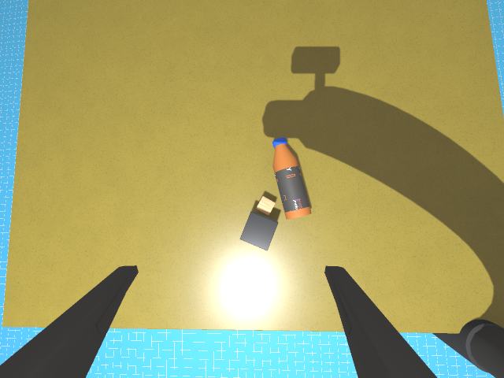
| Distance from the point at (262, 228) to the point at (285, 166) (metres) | 0.13 |
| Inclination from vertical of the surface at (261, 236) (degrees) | 90 |
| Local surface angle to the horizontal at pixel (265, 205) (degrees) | 0 |
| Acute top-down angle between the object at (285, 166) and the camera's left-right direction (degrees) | 76 |
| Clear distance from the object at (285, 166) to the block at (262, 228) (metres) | 0.02 |
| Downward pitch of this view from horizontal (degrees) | 83 |
